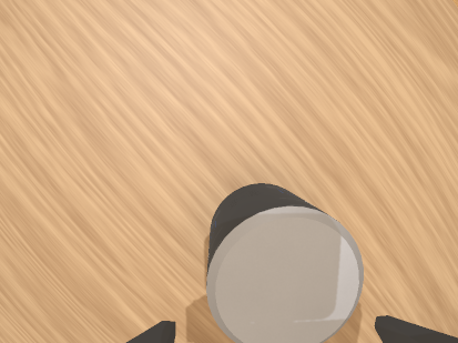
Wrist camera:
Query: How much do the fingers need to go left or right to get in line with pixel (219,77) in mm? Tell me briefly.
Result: Close to 24 mm to the left.
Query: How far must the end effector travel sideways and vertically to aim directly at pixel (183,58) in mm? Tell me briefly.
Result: Translate 50 mm to the left and 135 mm up.
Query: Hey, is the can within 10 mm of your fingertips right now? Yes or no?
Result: no
